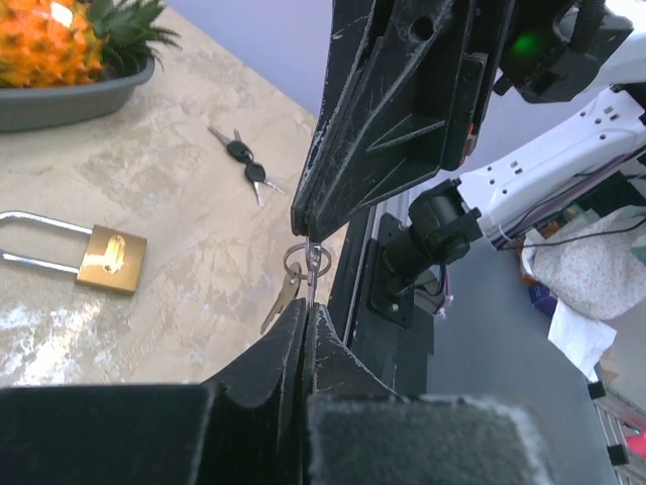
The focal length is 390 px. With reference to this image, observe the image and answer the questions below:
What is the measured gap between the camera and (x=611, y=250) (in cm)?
75.5

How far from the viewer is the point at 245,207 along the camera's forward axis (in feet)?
1.572

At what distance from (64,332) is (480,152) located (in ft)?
2.332

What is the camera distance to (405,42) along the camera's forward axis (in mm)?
134

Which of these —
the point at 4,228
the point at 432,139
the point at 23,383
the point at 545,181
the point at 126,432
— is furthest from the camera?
the point at 545,181

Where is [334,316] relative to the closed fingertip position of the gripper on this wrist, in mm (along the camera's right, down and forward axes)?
(14, 60, 318)

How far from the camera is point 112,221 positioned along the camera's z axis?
368 mm

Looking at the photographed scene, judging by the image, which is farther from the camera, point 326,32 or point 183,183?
point 326,32

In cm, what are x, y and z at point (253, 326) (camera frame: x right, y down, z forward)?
(-7.6, 8.1, 39.4)

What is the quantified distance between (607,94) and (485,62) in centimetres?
36.0

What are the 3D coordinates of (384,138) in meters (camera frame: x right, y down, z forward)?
(0.021, -0.041, 0.152)

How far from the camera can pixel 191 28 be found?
63.1 centimetres

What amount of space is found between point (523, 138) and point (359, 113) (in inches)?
27.17

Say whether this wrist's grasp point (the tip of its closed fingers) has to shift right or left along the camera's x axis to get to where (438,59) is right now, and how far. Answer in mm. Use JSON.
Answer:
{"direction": "right", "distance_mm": 51}

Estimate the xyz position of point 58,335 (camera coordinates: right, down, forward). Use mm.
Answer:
(-203, 68, 291)

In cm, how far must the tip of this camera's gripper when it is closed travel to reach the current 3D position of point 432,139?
9.2

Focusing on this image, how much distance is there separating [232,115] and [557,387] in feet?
2.243

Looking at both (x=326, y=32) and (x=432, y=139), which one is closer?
(x=432, y=139)

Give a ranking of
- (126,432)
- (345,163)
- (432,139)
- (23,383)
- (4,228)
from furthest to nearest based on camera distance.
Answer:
1. (4,228)
2. (23,383)
3. (432,139)
4. (345,163)
5. (126,432)

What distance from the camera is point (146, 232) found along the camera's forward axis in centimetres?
38.2

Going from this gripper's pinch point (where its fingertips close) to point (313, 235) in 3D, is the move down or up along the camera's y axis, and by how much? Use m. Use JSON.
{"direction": "up", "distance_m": 0.028}

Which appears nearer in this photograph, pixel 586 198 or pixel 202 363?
pixel 202 363

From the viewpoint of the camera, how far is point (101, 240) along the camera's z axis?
0.335 m

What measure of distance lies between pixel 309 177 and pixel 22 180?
33.1cm

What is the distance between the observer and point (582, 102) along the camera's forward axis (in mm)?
652

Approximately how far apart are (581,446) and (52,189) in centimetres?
77.9

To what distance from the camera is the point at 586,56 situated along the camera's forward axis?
223 millimetres
